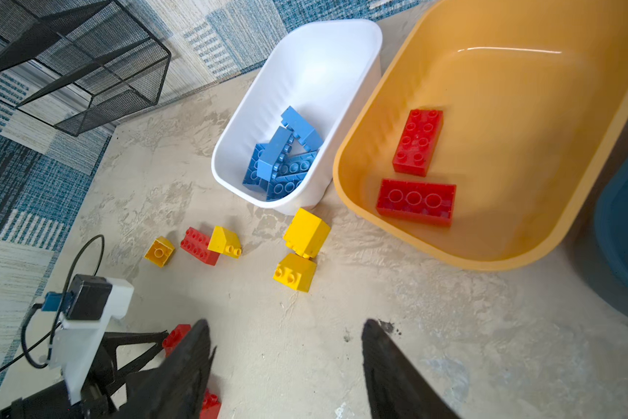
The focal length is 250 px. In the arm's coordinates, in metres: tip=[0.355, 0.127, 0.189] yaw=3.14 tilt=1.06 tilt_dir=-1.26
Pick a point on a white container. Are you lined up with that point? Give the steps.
White container: at (320, 72)
Spot straight below the gripper: (373, 341)
Error right in the image ~ -0.015 m
Error up in the image ~ 0.343 m
Image right, in the arm's axes = (cos(yaw), sin(yaw)) = (cos(3.14), sin(3.14)) = (-1.000, 0.002)
Image up, in the arm's axes = (-sin(yaw), cos(yaw)) = (-0.002, -1.000)
Move = error right * image right + error up * image up = -0.015 * (-1.000, 0.002) + 0.343 * (-0.002, -1.000) = (0.014, -0.343) m
Target = tip + move = (0.355, 0.127) + (0.014, -0.343) = (0.369, -0.216) m
Length of the move = sqrt(0.014**2 + (-0.343)**2) = 0.343 m
Lined up (within 0.02 m)? 0.343 >= 0.02, so no
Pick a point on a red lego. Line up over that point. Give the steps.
Red lego: at (411, 159)
Spot straight below the gripper: (373, 341)
Error right in the image ~ 0.069 m
Error up in the image ~ 0.150 m
Image right, in the arm's axes = (cos(yaw), sin(yaw)) = (cos(3.14), sin(3.14)) = (-1.000, 0.002)
Image up, in the arm's axes = (-sin(yaw), cos(yaw)) = (-0.002, -1.000)
Move = error right * image right + error up * image up = 0.069 * (-1.000, 0.002) + 0.150 * (-0.002, -1.000) = (-0.069, -0.150) m
Target = tip + move = (0.355, 0.127) + (-0.069, -0.150) = (0.286, -0.023) m
Length of the move = sqrt((-0.069)**2 + (-0.150)**2) = 0.165 m
Lined up before the move (within 0.02 m)? 0.165 >= 0.02, so no
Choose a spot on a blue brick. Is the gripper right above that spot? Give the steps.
Blue brick: at (279, 147)
Spot straight below the gripper: (373, 341)
Error right in the image ~ -0.068 m
Error up in the image ~ 0.199 m
Image right, in the arm's axes = (cos(yaw), sin(yaw)) = (cos(3.14), sin(3.14)) = (-1.000, 0.002)
Image up, in the arm's axes = (-sin(yaw), cos(yaw)) = (-0.002, -1.000)
Move = error right * image right + error up * image up = -0.068 * (-1.000, 0.002) + 0.199 * (-0.002, -1.000) = (0.068, -0.199) m
Target = tip + move = (0.355, 0.127) + (0.068, -0.199) = (0.423, -0.072) m
Length of the move = sqrt(0.068**2 + (-0.199)**2) = 0.210 m
Lined up (within 0.02 m)? 0.210 >= 0.02, so no
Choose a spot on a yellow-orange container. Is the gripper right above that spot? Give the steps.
Yellow-orange container: at (521, 55)
Spot straight below the gripper: (373, 341)
Error right in the image ~ 0.192 m
Error up in the image ~ 0.235 m
Image right, in the arm's axes = (cos(yaw), sin(yaw)) = (cos(3.14), sin(3.14)) = (-1.000, 0.002)
Image up, in the arm's axes = (-sin(yaw), cos(yaw)) = (-0.002, -1.000)
Move = error right * image right + error up * image up = 0.192 * (-1.000, 0.002) + 0.235 * (-0.002, -1.000) = (-0.192, -0.235) m
Target = tip + move = (0.355, 0.127) + (-0.192, -0.235) = (0.163, -0.108) m
Length of the move = sqrt((-0.192)**2 + (-0.235)**2) = 0.303 m
Lined up (within 0.02 m)? 0.303 >= 0.02, so no
